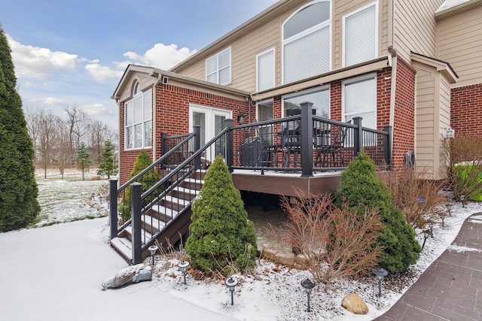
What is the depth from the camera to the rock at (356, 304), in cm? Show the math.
Edges: (344, 296), (367, 312)
Physical size parallel to the image plane ≈ 30.5 cm
Size in the image = √((367 − 344)² + (312 − 296)²) = 28 px
Focal length ≈ 240 px
Distance from the camera = focal length × physical size / size in the image = 240 × 30.5 / 28 = 261.4 cm
